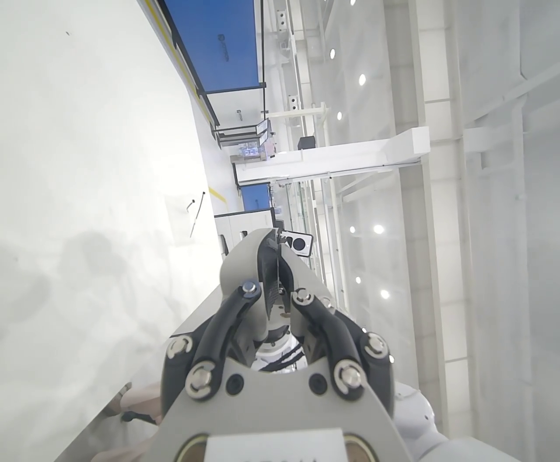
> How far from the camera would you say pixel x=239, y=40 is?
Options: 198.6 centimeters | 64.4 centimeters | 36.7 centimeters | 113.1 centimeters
198.6 centimeters
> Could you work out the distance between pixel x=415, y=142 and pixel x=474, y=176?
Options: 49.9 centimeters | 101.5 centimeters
101.5 centimeters
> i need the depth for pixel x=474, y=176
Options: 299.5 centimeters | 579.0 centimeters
299.5 centimeters
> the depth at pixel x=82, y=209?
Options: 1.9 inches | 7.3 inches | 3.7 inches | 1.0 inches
7.3 inches
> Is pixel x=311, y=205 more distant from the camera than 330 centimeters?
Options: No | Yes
Yes
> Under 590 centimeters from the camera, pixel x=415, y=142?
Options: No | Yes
Yes
